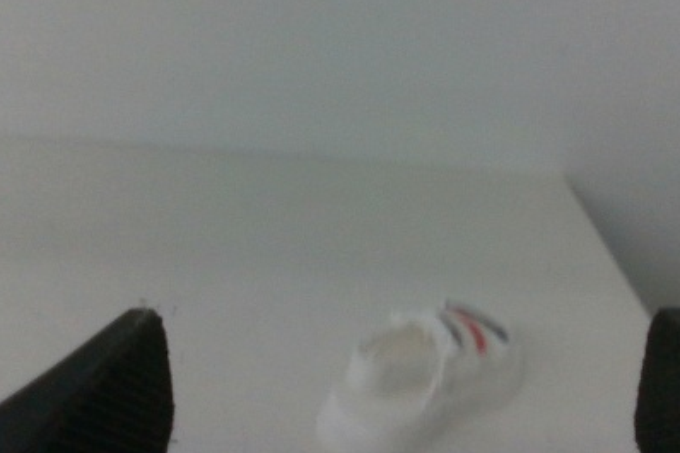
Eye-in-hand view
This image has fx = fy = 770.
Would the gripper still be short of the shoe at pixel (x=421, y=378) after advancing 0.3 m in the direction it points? nope
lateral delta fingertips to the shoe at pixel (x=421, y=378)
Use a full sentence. Centering the tool tip on the shoe at pixel (x=421, y=378) calls for a sideways translation of 0.9 in to the right.
